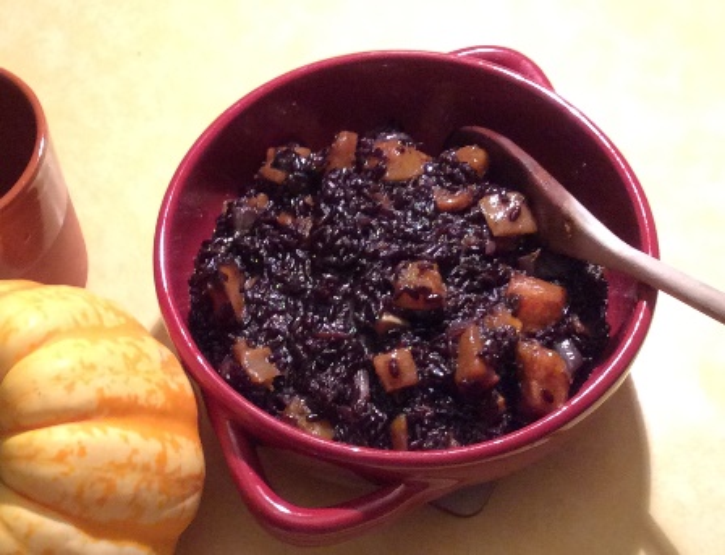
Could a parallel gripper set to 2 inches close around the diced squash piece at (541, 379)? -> Yep
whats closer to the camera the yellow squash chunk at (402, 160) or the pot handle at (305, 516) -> The pot handle
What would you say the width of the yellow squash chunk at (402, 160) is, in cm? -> 2.5 centimeters
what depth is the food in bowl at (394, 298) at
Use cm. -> 62.3 centimeters
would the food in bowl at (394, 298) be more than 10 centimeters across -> Yep
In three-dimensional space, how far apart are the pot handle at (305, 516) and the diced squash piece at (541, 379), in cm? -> 11.8 centimeters
